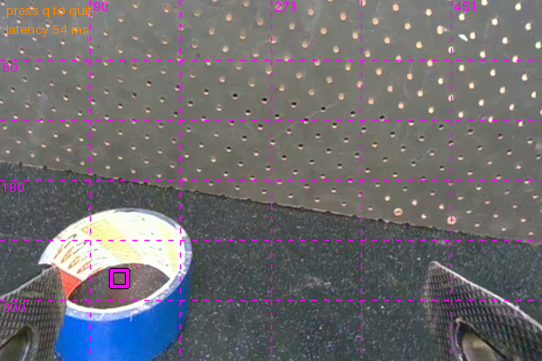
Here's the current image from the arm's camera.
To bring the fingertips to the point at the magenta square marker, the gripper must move 9.4 cm to the left, 14.4 cm down and 13.2 cm forward.
